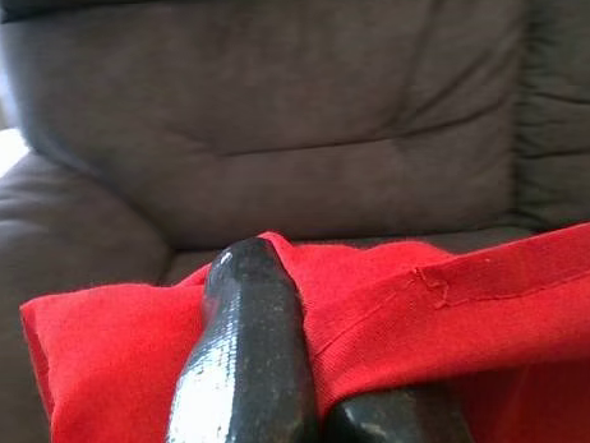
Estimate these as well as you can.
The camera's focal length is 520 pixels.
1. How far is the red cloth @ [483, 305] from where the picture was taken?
It's about 0.061 m away.
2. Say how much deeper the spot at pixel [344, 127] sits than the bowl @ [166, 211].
I don't see any bowl in this image.
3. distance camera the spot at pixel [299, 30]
Around 0.606 m.
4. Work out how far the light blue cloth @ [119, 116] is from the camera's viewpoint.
I don't see the light blue cloth anywhere in the frame.
